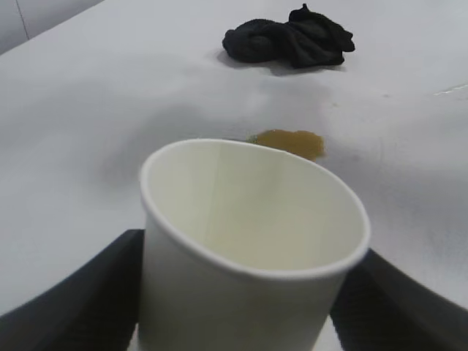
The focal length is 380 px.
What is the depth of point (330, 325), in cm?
17.2
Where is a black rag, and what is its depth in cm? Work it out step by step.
Position in the image: (309, 40)
Edges: (222, 42), (348, 32)
Apparent span = sqrt((348 - 222)^2 + (42 - 32)^2) = 126 px
Physical span ≈ 12.1 cm
Depth = focal length * physical span / apparent span = 380 * 12.1 / 126 = 36.5 cm
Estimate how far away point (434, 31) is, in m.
0.445
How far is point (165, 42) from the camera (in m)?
0.399
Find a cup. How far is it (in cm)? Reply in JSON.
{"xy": [256, 235], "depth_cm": 13.6}
